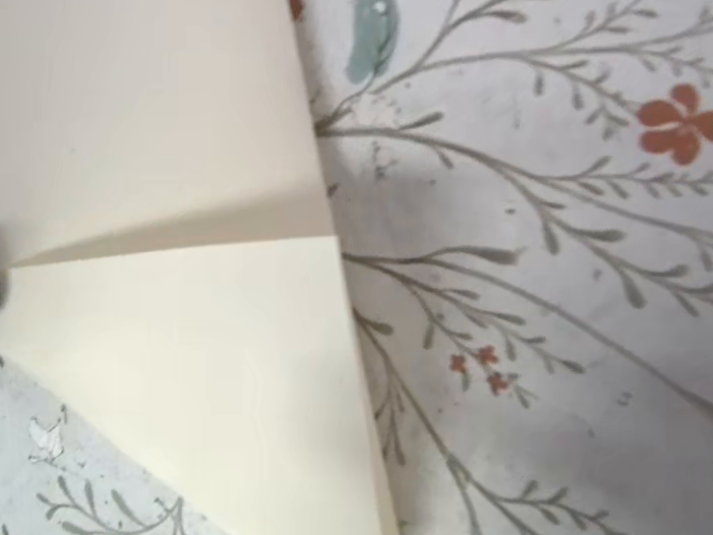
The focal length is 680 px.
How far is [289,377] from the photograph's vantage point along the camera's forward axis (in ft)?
0.47

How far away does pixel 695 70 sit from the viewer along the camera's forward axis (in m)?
0.14

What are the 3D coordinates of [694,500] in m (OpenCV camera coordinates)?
(0.061, 0.040, 0.135)

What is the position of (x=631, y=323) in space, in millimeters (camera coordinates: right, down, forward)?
(51, 10, 139)

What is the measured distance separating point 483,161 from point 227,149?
5.9cm

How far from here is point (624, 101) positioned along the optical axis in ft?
0.46

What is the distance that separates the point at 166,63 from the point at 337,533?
0.355ft

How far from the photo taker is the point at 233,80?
0.16 metres

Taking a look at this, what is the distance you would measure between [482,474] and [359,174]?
0.07m

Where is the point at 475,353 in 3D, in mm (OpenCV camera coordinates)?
(24, 17, 149)

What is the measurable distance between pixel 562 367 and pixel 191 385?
0.08 metres

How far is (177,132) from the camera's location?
0.16 m

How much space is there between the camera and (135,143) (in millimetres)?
156

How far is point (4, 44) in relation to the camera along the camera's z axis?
14.5cm

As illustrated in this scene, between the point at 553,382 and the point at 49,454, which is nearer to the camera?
the point at 553,382

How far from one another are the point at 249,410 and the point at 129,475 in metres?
0.06

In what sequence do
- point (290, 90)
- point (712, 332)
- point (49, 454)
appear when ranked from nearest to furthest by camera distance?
point (712, 332)
point (290, 90)
point (49, 454)

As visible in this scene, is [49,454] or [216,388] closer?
[216,388]

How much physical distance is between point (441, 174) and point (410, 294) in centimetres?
2.6

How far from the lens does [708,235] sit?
135mm

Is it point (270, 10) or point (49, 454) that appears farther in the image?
point (49, 454)

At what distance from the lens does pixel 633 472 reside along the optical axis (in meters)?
0.14

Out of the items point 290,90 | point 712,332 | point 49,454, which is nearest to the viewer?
point 712,332
